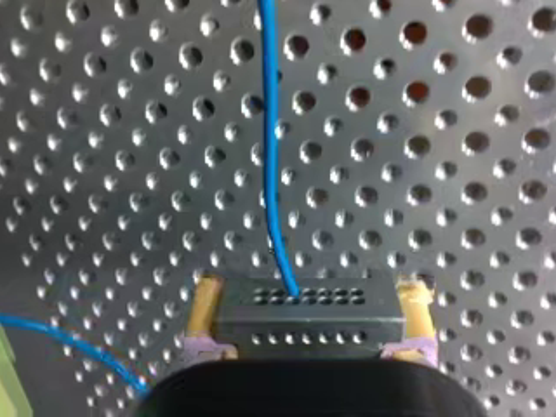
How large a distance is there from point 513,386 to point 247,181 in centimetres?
15.3

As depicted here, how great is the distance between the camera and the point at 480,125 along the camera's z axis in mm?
181

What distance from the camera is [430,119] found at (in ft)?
0.606

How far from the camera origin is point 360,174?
201mm

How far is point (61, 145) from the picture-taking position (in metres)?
0.228

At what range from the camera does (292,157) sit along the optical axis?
204 mm

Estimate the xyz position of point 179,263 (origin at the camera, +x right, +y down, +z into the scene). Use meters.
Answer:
(-0.045, 0.025, 0.244)

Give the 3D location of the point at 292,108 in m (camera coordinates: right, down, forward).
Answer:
(0.006, -0.037, 0.195)

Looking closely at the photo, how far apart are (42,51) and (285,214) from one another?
0.372 ft

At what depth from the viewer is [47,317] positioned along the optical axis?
0.282 m

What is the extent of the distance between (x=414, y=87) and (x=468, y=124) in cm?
2.3

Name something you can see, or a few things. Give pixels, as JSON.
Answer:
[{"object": "connector", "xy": [304, 313]}]

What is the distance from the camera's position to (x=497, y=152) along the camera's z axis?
0.184m

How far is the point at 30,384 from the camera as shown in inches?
12.39

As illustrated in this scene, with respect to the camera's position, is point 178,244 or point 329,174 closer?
point 329,174

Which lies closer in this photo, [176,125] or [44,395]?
[176,125]

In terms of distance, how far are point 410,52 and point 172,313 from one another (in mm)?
166

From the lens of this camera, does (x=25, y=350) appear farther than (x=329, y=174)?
Yes
